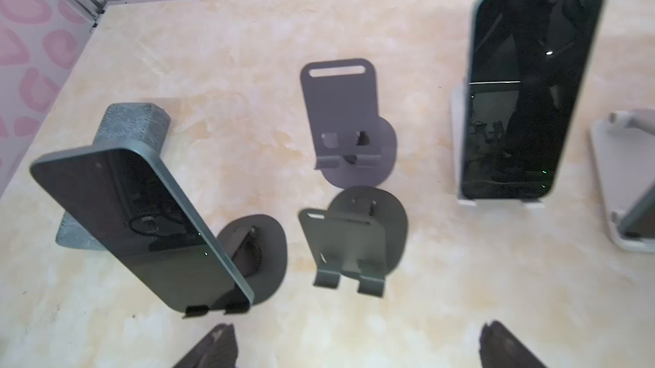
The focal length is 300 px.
1. Between the phone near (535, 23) and the stand near (356, 233), which sits farther from the robot's fingertips? Answer in JSON.
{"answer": "phone"}
2. Using the phone as the baseline, is the grey block near (140, 122) closer to the camera or farther from it? Answer in JSON.
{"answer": "farther"}
3. which way do i move the gripper sideways to line up with the grey block near (140, 122)? Answer in JSON.
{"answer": "left"}
4. Which vertical direction in the frame gets the grey block near (140, 122) over to the phone? Answer in JSON.
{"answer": "up"}
